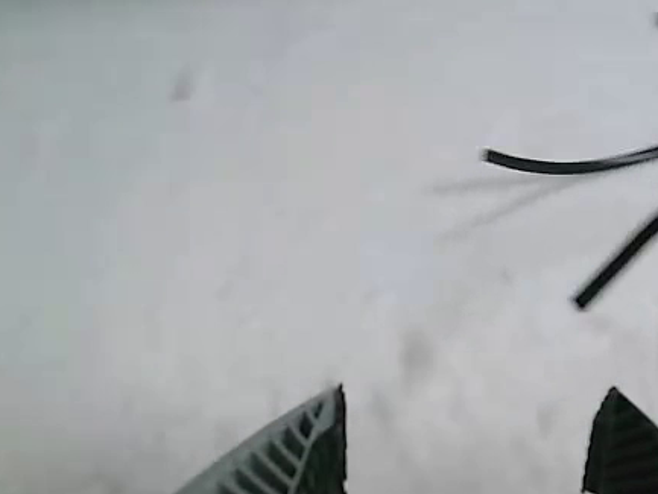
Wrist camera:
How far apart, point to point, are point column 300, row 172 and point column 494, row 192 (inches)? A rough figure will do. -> 4
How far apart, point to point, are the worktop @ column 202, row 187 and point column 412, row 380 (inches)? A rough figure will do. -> 6
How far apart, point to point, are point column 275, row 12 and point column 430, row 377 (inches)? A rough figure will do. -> 10
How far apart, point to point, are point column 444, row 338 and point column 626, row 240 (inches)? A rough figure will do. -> 3
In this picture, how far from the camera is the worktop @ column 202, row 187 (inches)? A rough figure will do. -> 13
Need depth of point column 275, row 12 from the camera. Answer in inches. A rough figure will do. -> 16
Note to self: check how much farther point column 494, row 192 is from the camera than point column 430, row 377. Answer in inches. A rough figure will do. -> 2
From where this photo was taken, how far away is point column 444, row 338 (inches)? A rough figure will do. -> 10
